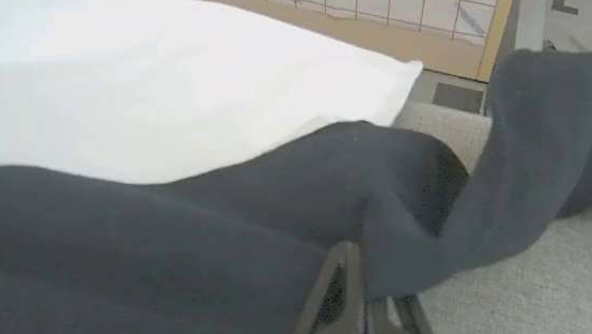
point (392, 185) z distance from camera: 200 millimeters.
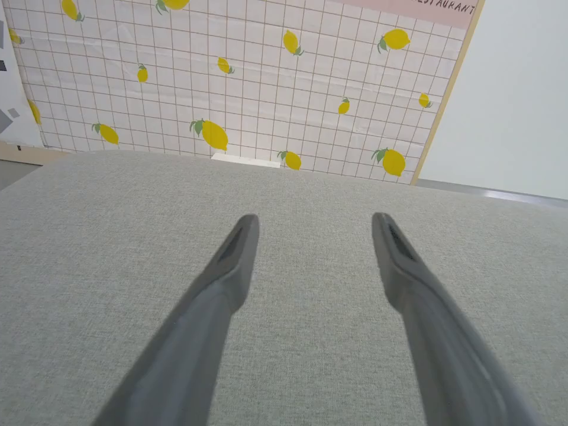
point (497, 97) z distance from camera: 960 millimeters.
